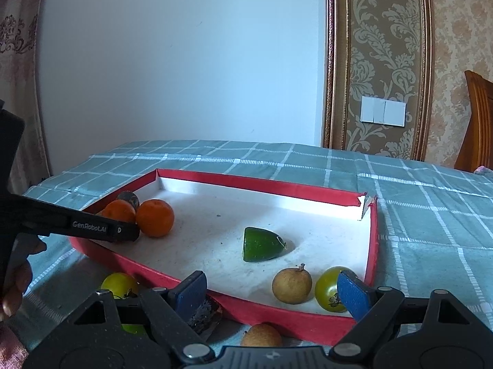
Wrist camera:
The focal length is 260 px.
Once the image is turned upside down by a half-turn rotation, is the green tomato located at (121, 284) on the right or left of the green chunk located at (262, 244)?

right

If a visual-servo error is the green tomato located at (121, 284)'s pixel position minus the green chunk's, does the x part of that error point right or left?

left

